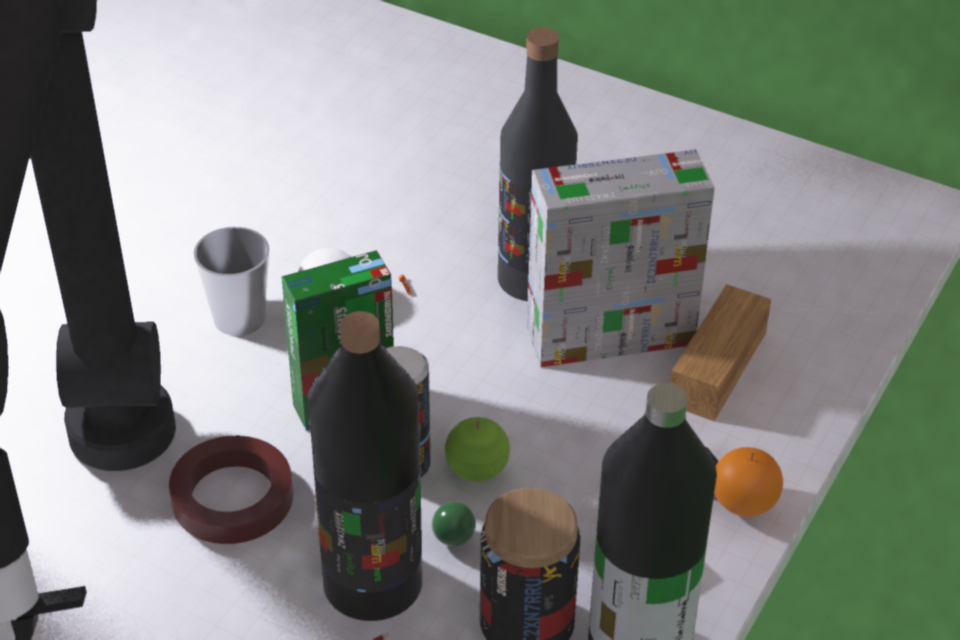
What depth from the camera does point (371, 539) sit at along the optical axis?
1.485 metres

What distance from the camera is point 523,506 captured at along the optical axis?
1476mm

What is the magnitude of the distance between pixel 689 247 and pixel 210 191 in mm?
568

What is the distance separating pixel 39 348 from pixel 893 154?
5.943 feet

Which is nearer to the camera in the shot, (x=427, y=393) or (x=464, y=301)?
(x=427, y=393)

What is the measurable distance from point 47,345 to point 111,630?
1.215 ft

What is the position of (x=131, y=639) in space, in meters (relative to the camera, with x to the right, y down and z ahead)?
(-0.298, 0.273, 1.543)

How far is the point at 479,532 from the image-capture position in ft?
5.358

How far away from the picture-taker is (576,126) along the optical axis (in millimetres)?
2076

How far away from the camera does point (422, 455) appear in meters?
1.656

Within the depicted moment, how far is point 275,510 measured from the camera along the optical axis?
1.622 m

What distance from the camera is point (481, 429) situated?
64.95 inches

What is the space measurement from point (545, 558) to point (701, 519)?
0.141 m

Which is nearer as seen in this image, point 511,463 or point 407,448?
point 407,448

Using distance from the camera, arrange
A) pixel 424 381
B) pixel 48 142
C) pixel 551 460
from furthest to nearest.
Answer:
pixel 551 460, pixel 424 381, pixel 48 142

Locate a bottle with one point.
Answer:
(529, 150)

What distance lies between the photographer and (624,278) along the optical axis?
5.670 feet

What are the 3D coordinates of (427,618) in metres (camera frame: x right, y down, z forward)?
(-0.045, 0.259, 1.562)
